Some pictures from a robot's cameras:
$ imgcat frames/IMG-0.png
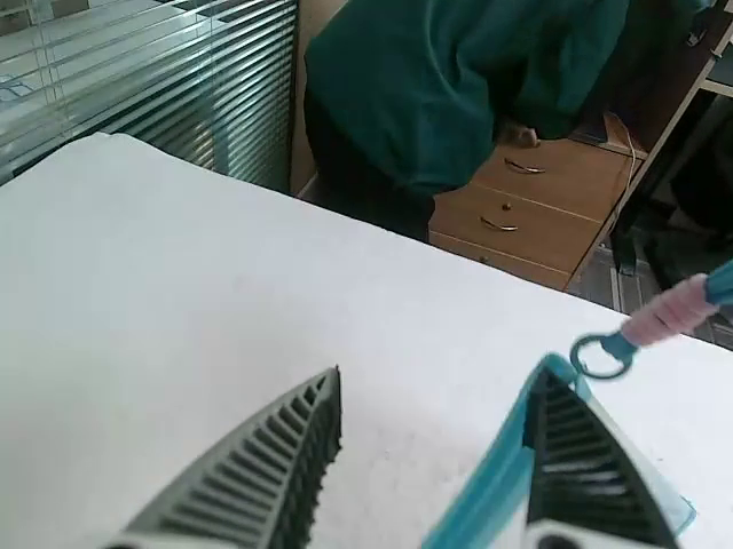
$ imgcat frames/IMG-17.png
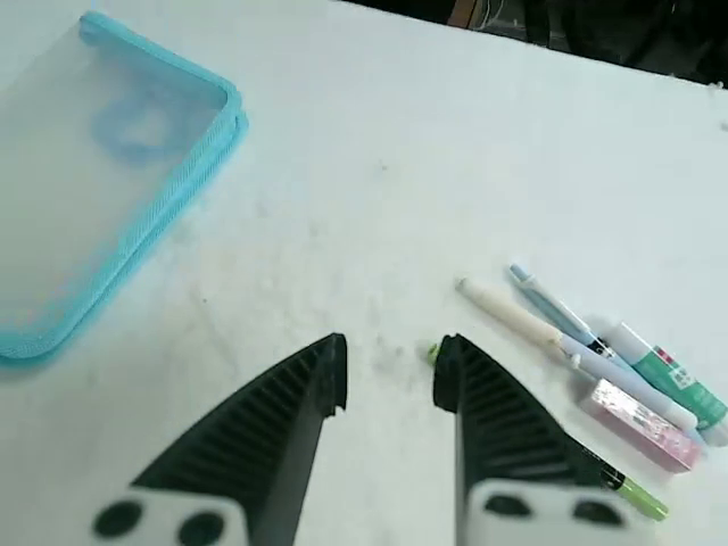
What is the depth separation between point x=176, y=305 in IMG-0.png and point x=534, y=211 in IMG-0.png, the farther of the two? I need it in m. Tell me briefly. 0.870 m.
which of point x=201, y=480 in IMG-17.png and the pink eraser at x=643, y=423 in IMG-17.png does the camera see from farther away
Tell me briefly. The pink eraser at x=643, y=423 in IMG-17.png is further.
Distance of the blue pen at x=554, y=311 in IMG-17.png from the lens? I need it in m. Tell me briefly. Maybe 0.315 m.
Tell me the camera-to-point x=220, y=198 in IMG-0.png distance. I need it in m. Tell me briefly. Point x=220, y=198 in IMG-0.png sits about 0.625 m away.
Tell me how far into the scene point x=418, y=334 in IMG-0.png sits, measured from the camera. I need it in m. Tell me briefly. The depth is 0.522 m.
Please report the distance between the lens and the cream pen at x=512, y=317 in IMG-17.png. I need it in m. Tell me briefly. I'd say 0.305 m.
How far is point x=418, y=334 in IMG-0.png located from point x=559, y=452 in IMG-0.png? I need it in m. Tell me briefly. About 0.428 m, straight-line.
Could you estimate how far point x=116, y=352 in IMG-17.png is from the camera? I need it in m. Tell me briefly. Around 0.266 m.
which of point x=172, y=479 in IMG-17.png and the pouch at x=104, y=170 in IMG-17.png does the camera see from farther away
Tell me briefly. My answer is the pouch at x=104, y=170 in IMG-17.png.
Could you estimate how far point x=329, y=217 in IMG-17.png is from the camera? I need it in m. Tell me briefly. 0.327 m, roughly.
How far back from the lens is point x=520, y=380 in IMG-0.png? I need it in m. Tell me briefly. 0.502 m or so.
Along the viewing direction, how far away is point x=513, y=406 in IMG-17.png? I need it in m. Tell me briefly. About 0.105 m.
